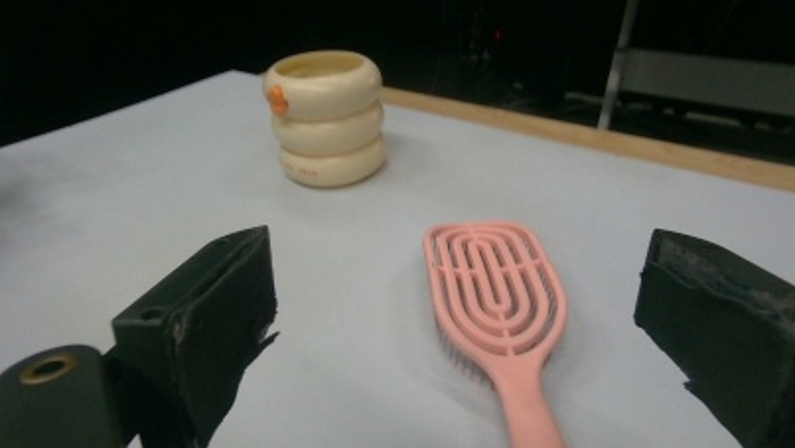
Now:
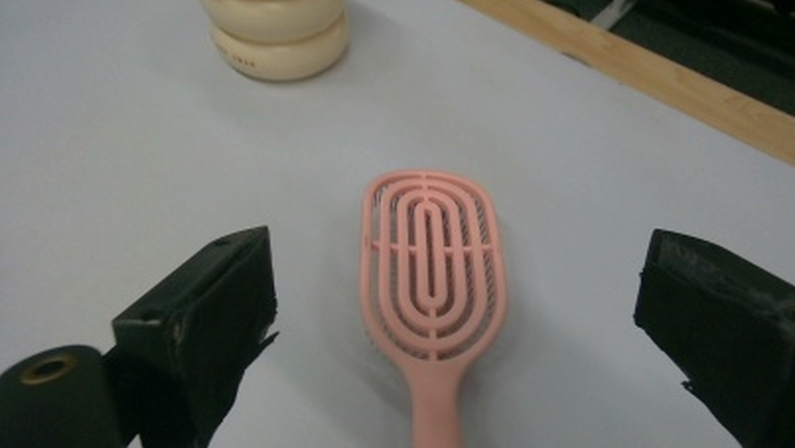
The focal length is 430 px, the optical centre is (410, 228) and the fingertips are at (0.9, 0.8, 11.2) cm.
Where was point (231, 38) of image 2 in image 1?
[296, 156]
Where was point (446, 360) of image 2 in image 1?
[523, 354]
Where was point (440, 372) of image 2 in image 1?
[520, 364]
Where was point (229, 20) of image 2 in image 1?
[296, 141]
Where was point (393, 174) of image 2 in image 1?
[444, 225]
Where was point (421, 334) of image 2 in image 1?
[495, 334]
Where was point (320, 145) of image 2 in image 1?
[375, 224]
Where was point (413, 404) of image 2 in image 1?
[501, 394]
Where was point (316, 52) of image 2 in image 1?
[363, 160]
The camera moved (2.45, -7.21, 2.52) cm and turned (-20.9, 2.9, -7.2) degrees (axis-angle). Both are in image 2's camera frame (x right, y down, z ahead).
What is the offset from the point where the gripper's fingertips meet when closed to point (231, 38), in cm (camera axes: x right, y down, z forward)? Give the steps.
Match in image 1: (296, 156)
Lens distortion: small
With the camera's turn undone = (296, 156) rotated by (20.9, -2.9, 7.2) degrees = (276, -46)
Parallax in y = -46 - 38 = -84 px
Pixels from centre = -46 - 228 = -274 px
Depth = (focal length * move down - pixels from centre * move ahead) / parallax = (430 * (-7.21) - (-274) * 2.52) / (-84) = (-3100.3 - (-690.48)) / (-84) = -2409.82 / (-84) = 28.7 cm
Right of the camera = (x - centre x) * depth / focal length = (231 - 410) * 28.7 / 430 = -11.9 cm
Down from the camera = (y - centre y) * depth / focal length = (38 - 228) * 28.7 / 430 = -12.7 cm
Offset = (right, down, depth) - fingertips = (-11.9, -12.7, 28.7) - (0.9, 0.8, 11.2) = (-12.8, -13.5, 17.5) cm
Would closing now pinch that exact spot? no
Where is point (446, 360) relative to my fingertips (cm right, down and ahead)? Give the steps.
Match in image 1: (523, 354)
Lens distortion: small
With the camera's turn undone = (523, 354) rotated by (20.9, -2.9, 7.2) degrees = (490, 205)
Parallax in y = 205 - 360 = -155 px
Pixels from centre = 205 - 228 = -23 px
Depth = (focal length * move down - pixels from centre * move ahead) / parallax = (430 * (-7.21) - (-23) * 2.52) / (-155) = (-3100.3 - (-57.96)) / (-155) = -3042.34 / (-155) = 19.6 cm
Right of the camera = (x - centre x) * depth / focal length = (446 - 410) * 19.6 / 430 = 1.6 cm
Down from the camera = (y - centre y) * depth / focal length = (360 - 228) * 19.6 / 430 = 6.0 cm
Offset = (right, down, depth) - fingertips = (1.6, 6.0, 19.6) - (0.9, 0.8, 11.2) = (0.7, 5.2, 8.4) cm
Would closing now pinch that exact spot? no
